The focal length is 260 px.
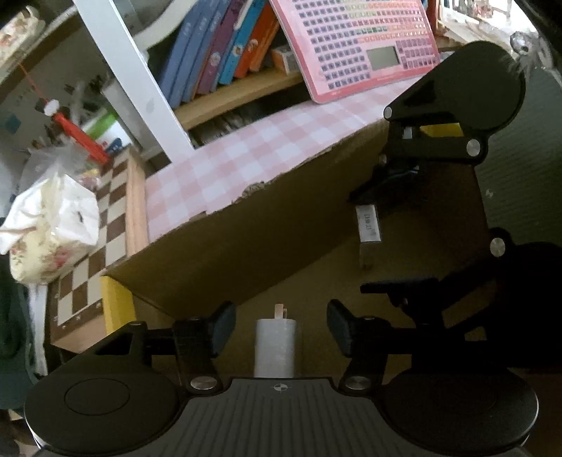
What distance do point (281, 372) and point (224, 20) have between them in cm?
46.2

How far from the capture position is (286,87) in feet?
1.22

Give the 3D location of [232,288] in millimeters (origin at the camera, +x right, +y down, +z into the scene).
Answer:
(-37, 34, 195)

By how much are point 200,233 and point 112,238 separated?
6.83 inches

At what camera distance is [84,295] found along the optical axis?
8.40 inches

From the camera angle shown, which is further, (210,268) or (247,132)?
(247,132)

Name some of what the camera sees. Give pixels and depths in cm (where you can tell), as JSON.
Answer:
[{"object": "white charger", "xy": [275, 346], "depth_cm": 15.9}, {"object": "tissue pack", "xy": [53, 225]}, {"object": "pink checked cloth", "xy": [253, 155], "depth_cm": 32.9}, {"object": "cardboard box", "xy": [246, 243], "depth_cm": 16.5}, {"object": "chessboard", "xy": [84, 267], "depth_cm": 23.2}, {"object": "pink keyboard toy", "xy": [358, 42], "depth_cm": 32.3}]

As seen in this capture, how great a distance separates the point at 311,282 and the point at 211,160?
8.93 inches

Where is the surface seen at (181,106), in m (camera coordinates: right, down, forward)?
(-0.172, -0.234, 0.383)

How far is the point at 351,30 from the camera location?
309mm

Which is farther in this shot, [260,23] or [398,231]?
[260,23]

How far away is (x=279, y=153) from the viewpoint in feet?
1.05

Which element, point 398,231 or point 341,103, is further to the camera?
point 341,103

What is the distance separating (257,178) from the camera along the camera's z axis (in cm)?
30.5

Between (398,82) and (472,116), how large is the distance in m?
0.40

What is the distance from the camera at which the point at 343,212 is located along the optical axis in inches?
7.58

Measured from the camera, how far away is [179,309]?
0.18 metres

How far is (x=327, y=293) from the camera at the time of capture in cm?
21.5
